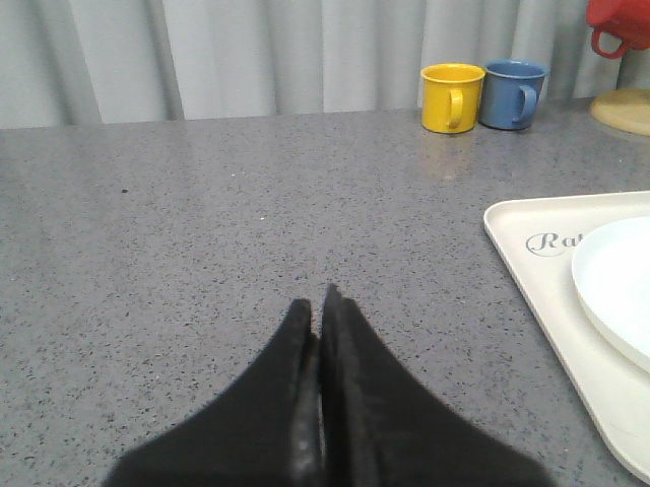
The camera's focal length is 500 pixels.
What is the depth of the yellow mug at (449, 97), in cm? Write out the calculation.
True span ≈ 6.8 cm
Edge pixels: (423, 97), (479, 97)
Apparent span = 479 - 423 = 56 px
Distance = focal length · true span / apparent span = 500 · 6.8 / 56 = 60.7 cm
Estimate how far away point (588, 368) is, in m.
0.303
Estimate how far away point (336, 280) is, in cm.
38.6
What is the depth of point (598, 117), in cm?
63.9
